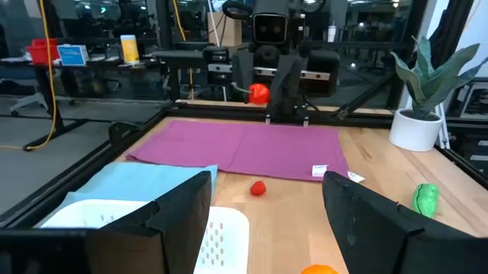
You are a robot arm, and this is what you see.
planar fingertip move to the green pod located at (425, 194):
27 cm right / 16 cm down
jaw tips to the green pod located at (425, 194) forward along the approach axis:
23 cm
